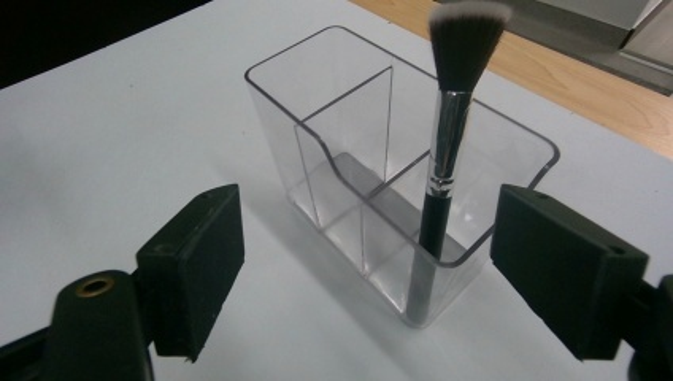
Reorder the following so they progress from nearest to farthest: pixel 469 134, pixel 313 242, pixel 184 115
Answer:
pixel 469 134, pixel 313 242, pixel 184 115

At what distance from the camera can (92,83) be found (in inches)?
13.51

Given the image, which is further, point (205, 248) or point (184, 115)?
point (184, 115)

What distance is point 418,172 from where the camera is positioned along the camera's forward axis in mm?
157

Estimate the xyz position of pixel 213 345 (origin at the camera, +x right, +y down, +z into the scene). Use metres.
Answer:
(-0.068, 0.086, 0.190)

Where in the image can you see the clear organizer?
[342, 143]

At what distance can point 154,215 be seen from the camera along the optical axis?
0.803 ft

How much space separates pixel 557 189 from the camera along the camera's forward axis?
0.754 ft

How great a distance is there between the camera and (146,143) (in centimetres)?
28.7

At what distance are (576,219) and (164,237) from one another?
90mm

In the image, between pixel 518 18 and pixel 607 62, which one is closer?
pixel 607 62

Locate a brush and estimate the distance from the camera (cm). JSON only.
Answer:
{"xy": [445, 159], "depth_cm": 14.2}

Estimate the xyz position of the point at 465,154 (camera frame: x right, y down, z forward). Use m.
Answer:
(0.062, -0.017, 0.165)

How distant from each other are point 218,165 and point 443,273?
0.663ft

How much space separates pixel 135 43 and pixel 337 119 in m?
0.34

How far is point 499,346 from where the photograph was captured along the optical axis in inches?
7.00

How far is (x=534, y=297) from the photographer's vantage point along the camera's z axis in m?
0.08

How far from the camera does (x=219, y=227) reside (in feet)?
0.27

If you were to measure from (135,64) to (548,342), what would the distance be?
421 mm
